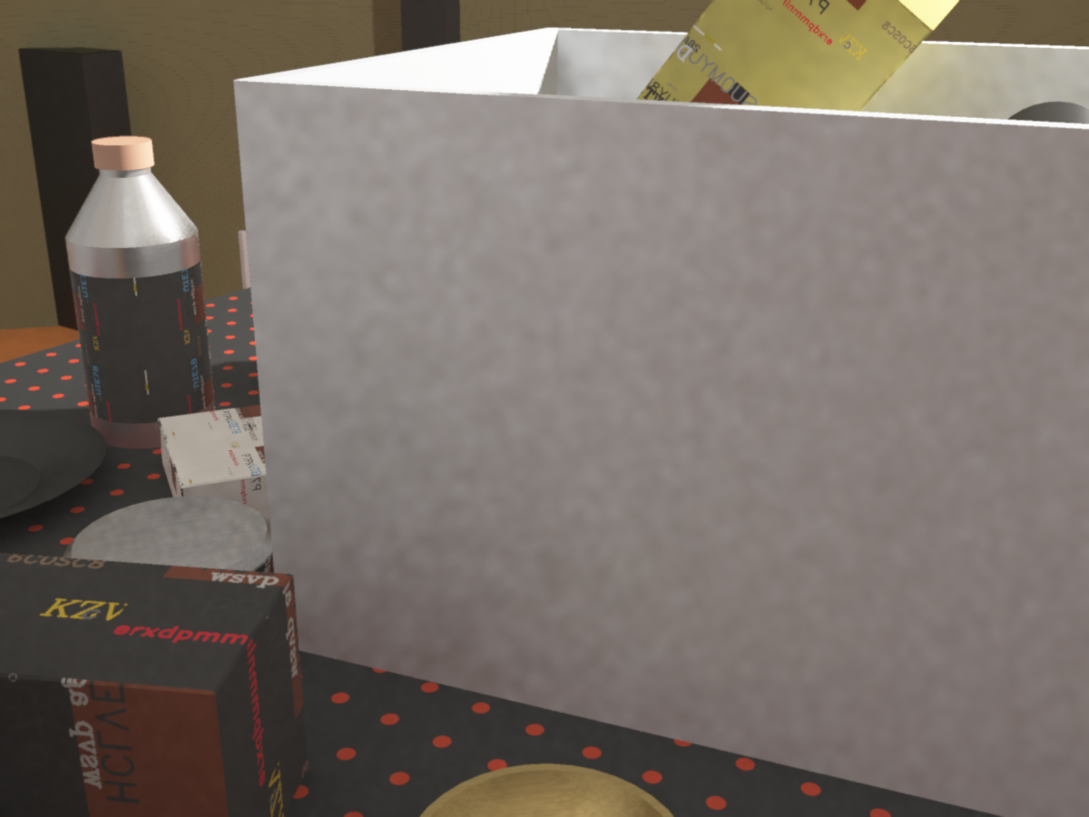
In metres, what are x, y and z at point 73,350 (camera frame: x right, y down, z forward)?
(-0.323, -0.040, 0.813)

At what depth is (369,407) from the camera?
0.421m

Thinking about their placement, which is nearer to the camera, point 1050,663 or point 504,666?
point 1050,663

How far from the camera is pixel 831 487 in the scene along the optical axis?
0.369 m

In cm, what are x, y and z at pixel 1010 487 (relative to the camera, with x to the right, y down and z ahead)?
(13.7, 2.3, 34.9)

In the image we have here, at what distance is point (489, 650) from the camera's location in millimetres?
439

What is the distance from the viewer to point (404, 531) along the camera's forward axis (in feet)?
1.424

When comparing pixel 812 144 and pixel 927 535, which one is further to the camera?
pixel 927 535

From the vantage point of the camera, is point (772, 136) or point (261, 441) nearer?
point (772, 136)

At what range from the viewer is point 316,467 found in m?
0.439

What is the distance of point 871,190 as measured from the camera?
13.17 inches

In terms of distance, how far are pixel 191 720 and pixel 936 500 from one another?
0.738 ft

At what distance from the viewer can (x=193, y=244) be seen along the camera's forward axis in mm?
647

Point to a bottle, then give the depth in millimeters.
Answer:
[138, 300], 629 millimeters

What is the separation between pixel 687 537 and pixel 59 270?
3.389m

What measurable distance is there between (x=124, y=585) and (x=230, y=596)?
0.035 m

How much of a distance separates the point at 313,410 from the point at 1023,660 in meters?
0.252

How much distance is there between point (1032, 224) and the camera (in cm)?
32.3
